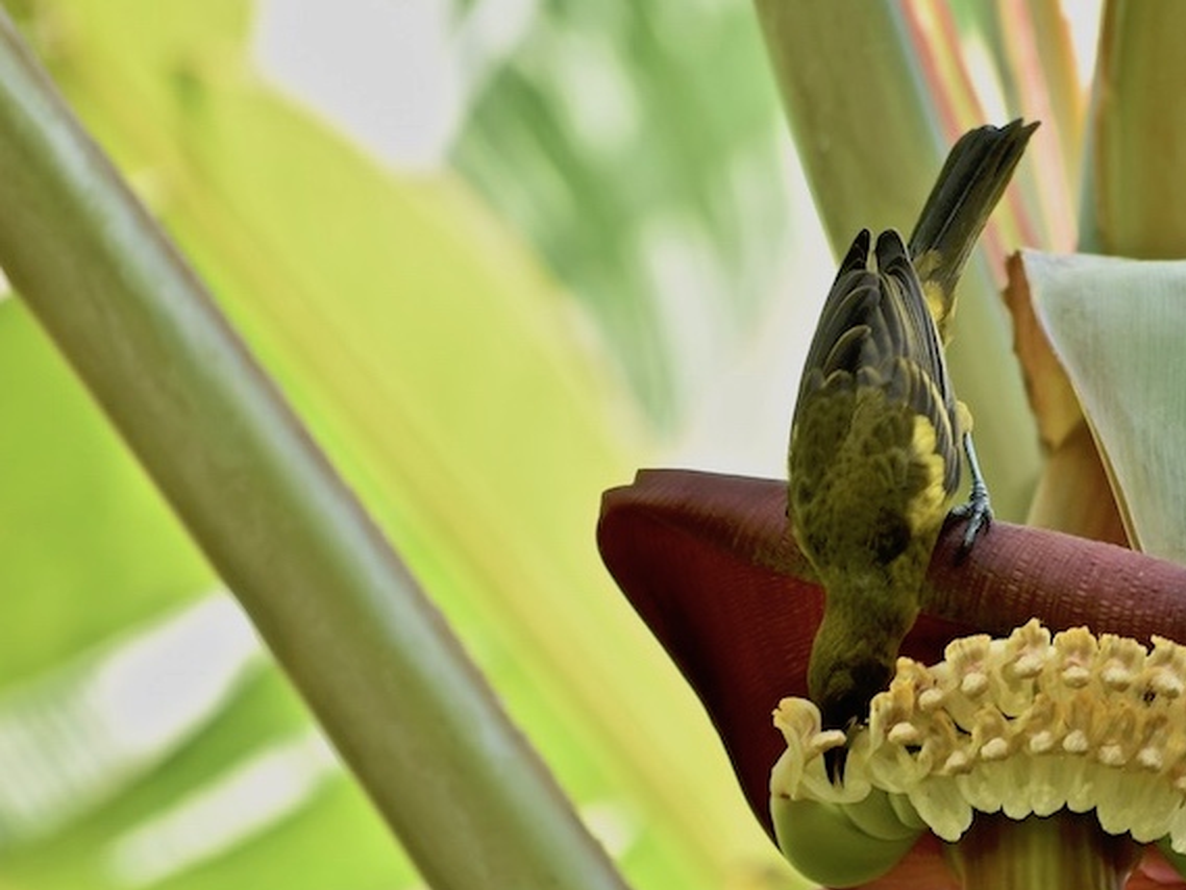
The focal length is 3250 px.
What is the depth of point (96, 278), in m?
0.635
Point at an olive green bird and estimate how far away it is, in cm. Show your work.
Location: (886, 428)
Opposite edges: (830, 772), (968, 134)
Size in pixels = sqrt((968 - 830)^2 + (772 - 134)^2) = 653 px
Physical size: about 12.5 cm
Distance = focal length * physical size / size in pixels = 3250 * 12.5 / 653 = 62.2 cm
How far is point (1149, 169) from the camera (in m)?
0.702
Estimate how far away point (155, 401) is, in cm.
63.3
